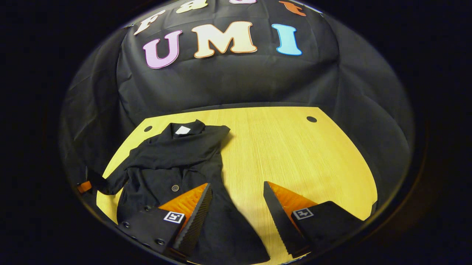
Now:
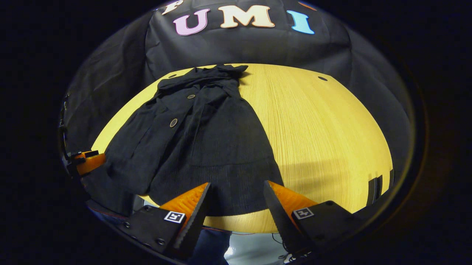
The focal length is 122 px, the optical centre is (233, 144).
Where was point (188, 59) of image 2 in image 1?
[163, 101]
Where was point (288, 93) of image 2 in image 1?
[279, 174]
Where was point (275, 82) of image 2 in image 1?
[263, 151]
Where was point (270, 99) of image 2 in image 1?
[259, 191]
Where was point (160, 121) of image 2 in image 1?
hidden
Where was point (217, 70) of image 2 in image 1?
[196, 143]
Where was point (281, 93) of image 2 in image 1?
[271, 176]
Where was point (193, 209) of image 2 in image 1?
on the gripper
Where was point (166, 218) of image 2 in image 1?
on the gripper
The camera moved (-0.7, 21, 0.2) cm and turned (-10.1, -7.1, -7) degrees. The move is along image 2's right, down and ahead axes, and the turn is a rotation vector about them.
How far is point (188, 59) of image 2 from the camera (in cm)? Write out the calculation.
In image 1: (163, 101)
Lens distortion: too large to triangulate
Depth by eye: about 64.3 cm
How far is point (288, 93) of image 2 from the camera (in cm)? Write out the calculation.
In image 1: (279, 174)
Lens distortion: too large to triangulate
Depth by eye: about 28.0 cm
